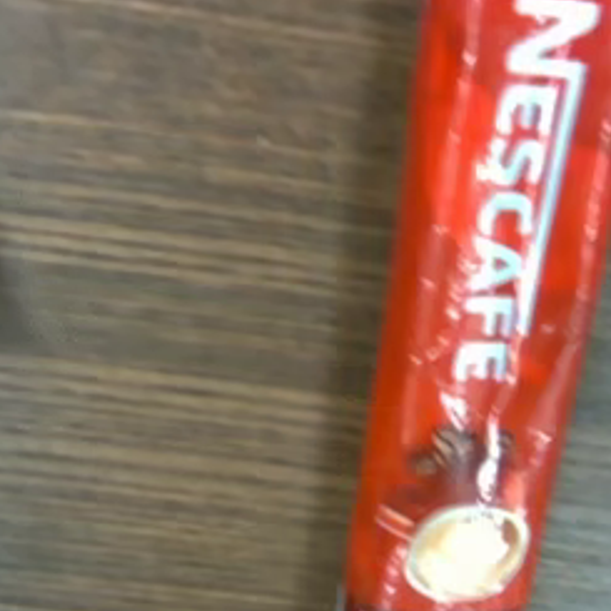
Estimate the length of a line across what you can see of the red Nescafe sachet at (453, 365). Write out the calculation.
Actual span ≈ 2.7 cm
Edges: (379, 354), (574, 383)
Span in pixels = √((574 − 379)² + (383 − 354)²) = 197 px
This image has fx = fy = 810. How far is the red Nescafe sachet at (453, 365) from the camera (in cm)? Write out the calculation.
Distance from the camera = focal length × actual span ÷ span in pixels = 810 × 2.7 ÷ 197 = 11.1 cm
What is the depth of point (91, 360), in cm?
11.8
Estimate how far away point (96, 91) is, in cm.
10.5
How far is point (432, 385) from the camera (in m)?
0.106
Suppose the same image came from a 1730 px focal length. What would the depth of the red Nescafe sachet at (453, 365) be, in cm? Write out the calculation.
Distance from the camera = focal length × actual span ÷ span in pixels = 1730 × 2.7 ÷ 197 = 23.7 cm
